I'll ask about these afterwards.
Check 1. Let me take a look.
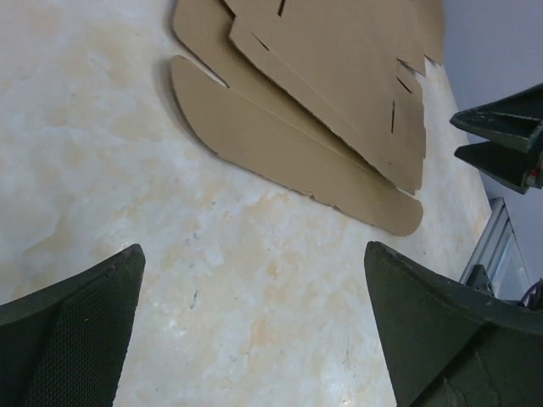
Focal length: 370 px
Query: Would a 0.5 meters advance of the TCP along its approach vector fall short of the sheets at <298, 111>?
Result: No
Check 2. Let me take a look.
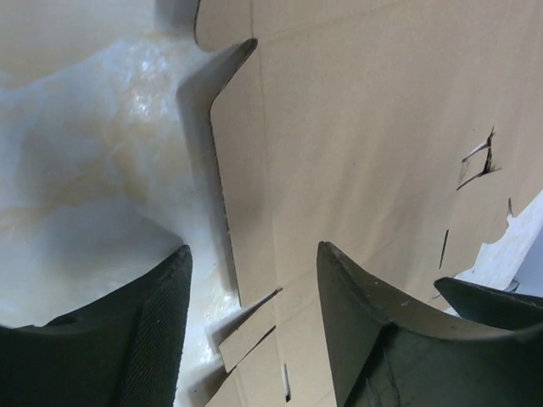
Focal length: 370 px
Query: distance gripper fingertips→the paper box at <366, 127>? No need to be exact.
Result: 0.09 meters
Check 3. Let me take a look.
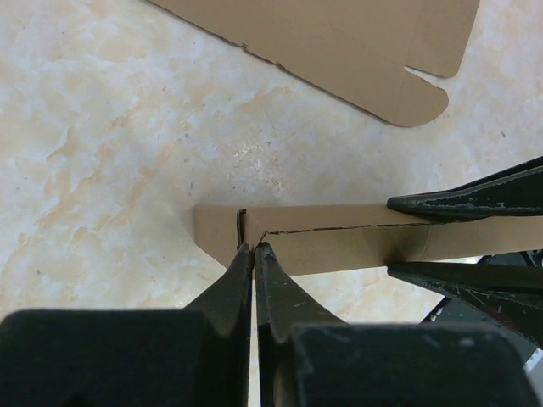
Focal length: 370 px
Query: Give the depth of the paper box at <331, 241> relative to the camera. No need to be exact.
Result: 0.16 meters
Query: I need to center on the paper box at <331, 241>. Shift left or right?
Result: Right
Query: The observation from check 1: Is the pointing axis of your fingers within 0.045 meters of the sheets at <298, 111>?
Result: No
